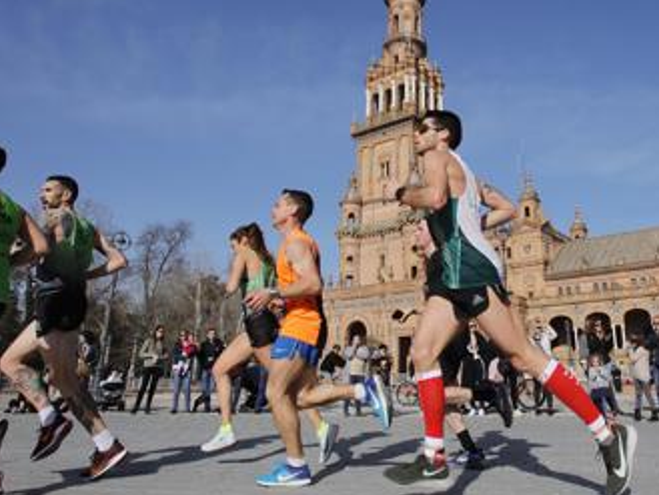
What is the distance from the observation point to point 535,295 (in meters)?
48.6

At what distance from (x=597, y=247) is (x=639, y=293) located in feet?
36.2

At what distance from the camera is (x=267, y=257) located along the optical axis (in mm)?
5307

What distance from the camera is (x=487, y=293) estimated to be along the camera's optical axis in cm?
317

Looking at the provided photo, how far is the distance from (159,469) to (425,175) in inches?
124

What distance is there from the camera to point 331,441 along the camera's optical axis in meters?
4.71

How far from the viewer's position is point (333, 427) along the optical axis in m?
4.86

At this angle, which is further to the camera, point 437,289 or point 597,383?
point 597,383

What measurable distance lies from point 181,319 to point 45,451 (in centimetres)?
5108

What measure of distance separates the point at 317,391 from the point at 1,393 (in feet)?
80.7

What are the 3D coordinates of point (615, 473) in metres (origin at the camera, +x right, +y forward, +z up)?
(1.51, 2.73, -1.19)

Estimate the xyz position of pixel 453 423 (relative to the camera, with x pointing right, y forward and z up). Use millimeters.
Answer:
(1111, 4794, -1543)

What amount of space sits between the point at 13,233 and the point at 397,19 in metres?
63.8

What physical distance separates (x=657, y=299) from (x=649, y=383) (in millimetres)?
38338

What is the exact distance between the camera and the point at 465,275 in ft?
10.5

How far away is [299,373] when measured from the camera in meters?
4.15

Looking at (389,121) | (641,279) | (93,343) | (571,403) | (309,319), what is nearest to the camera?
(571,403)

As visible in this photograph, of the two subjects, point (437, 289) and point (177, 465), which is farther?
point (177, 465)

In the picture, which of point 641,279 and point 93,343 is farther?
point 641,279

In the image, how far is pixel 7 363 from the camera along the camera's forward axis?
4.83 metres

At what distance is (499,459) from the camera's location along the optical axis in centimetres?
461

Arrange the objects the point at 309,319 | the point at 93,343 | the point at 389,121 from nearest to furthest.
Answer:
the point at 309,319 < the point at 93,343 < the point at 389,121

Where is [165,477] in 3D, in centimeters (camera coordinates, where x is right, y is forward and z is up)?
(-111, 427, -162)
